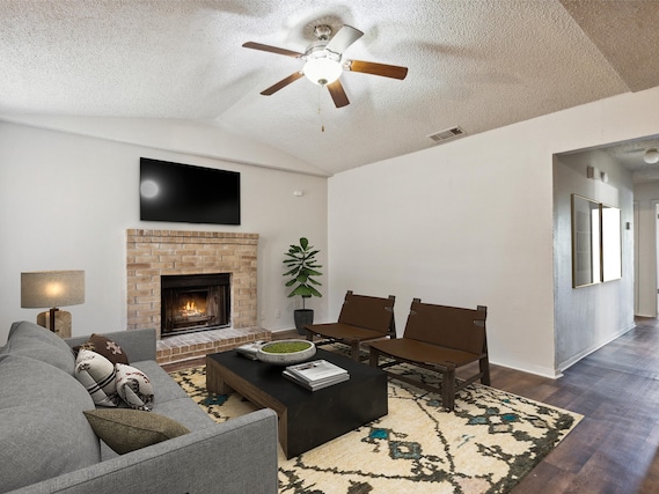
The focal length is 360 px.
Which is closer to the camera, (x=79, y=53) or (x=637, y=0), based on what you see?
(x=637, y=0)

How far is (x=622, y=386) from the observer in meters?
3.32

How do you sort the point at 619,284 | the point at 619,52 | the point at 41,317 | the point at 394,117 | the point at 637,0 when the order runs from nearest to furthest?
the point at 637,0, the point at 619,52, the point at 41,317, the point at 394,117, the point at 619,284

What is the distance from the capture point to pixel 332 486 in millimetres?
1897

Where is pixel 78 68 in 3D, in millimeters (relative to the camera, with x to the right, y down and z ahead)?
(-1968, -1394, 2707)

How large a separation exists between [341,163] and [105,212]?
3303 mm

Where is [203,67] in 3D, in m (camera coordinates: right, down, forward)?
(-1.09, -1.54, 3.01)

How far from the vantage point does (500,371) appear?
3.75 meters

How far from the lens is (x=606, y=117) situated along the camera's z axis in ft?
10.7

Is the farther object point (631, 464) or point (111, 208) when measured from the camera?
point (111, 208)

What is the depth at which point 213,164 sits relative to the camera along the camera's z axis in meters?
4.87

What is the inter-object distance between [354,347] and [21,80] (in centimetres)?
371

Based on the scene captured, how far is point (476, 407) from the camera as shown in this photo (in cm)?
284

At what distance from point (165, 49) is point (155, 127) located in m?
1.91

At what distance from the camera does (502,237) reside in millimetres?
3970

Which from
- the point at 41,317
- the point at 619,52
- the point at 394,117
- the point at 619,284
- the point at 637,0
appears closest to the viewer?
the point at 637,0

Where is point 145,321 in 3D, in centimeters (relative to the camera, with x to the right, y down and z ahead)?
(-223, 90, 422)

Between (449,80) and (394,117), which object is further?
(394,117)

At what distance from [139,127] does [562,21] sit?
4.22 meters

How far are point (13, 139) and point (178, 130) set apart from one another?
1.65m

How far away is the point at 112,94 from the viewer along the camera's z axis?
3.28 m

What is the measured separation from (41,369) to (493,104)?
4010 mm

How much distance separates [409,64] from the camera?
3061mm
